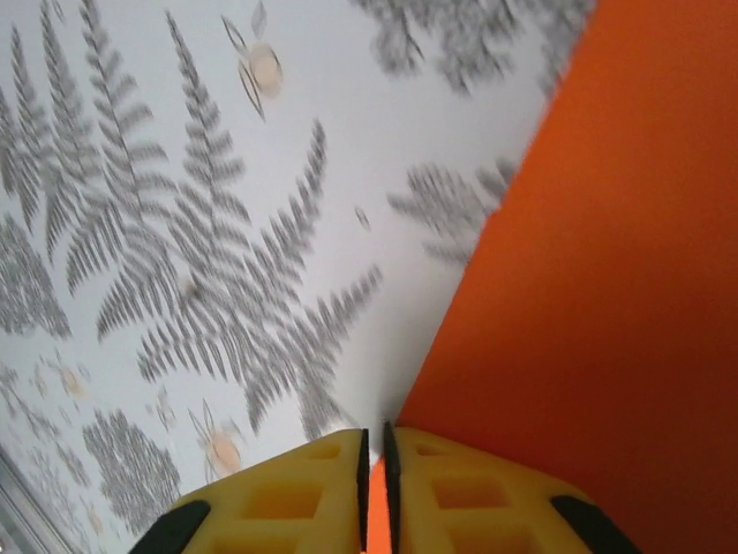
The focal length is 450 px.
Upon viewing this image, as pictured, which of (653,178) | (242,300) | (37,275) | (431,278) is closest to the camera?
(653,178)

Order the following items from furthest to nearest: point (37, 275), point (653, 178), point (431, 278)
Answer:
point (37, 275) > point (431, 278) > point (653, 178)

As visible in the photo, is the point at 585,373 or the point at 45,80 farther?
the point at 45,80

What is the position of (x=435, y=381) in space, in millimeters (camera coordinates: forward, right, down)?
(82, 11, 19)

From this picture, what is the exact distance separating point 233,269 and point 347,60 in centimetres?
5.3

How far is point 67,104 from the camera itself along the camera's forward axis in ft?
0.39

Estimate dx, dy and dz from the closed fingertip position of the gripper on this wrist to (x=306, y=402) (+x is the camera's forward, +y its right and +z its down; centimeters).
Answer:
(1.1, -1.7, -0.6)

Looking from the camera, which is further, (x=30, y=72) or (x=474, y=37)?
(x=30, y=72)

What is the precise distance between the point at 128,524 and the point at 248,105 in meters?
0.17

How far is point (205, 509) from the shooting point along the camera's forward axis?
61mm

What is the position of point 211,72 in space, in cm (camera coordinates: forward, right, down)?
(9.1, -3.3, -4.2)

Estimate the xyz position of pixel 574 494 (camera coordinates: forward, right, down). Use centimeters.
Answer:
(6.3, 2.9, 3.1)

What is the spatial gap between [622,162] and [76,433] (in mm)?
205

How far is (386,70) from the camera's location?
0.07 metres

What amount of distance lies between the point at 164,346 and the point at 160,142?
5.7 centimetres

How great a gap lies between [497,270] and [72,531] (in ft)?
0.81

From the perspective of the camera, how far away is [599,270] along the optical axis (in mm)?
62

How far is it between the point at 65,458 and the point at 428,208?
0.661 ft

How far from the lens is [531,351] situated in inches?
2.76

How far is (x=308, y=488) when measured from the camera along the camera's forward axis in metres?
0.07

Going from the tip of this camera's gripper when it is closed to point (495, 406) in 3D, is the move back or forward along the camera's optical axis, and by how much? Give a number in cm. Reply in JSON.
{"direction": "back", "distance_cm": 1.7}

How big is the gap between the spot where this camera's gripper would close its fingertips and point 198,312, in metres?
0.06

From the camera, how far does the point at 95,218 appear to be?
12.8cm

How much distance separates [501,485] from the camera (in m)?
0.07

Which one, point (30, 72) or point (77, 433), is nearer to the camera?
point (30, 72)

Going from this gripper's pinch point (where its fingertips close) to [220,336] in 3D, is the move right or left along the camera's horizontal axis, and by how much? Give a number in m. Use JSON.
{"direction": "left", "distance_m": 0.039}

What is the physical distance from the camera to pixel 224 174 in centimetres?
9.8
